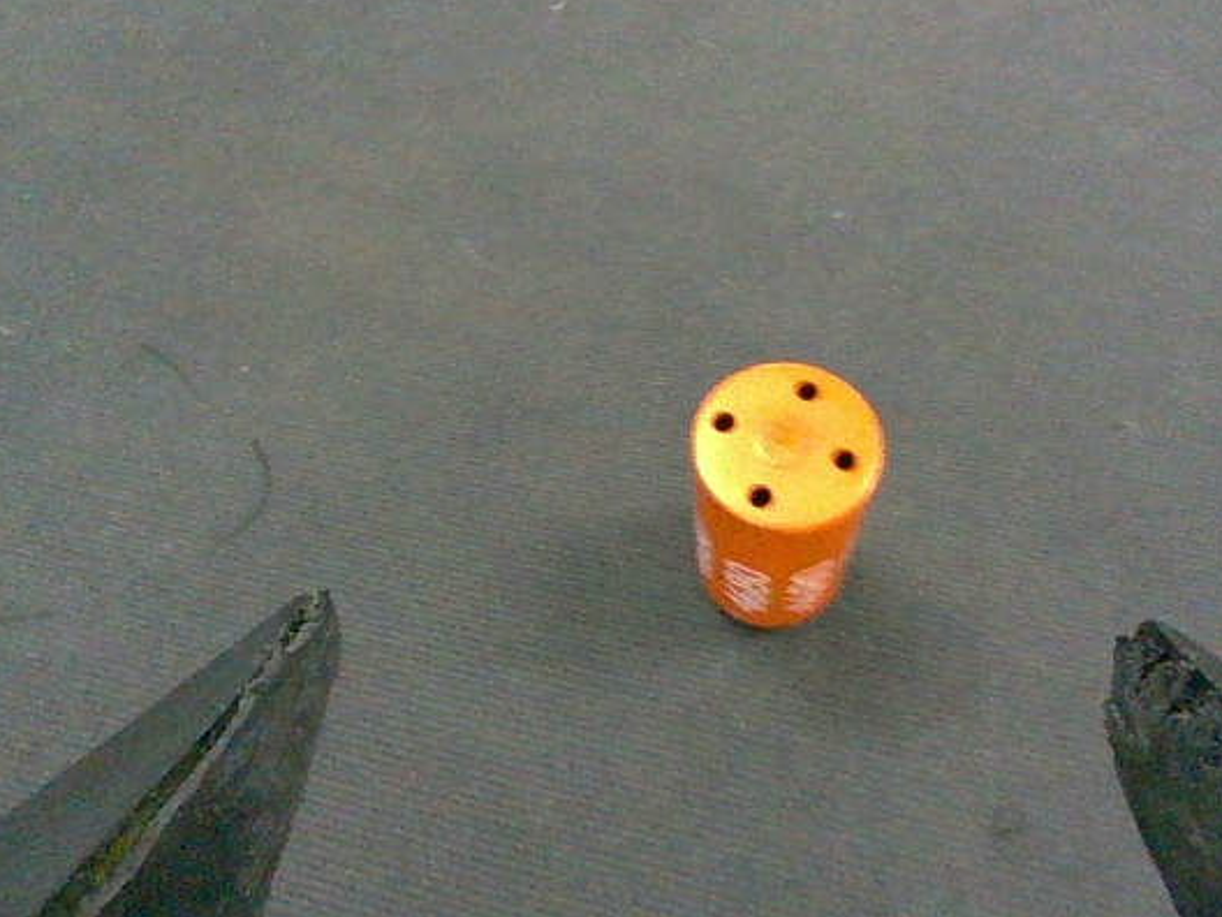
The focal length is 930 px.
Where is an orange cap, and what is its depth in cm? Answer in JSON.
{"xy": [785, 489], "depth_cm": 21.0}
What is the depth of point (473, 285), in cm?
35.0
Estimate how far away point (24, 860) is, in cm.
6.4
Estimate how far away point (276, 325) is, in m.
0.346
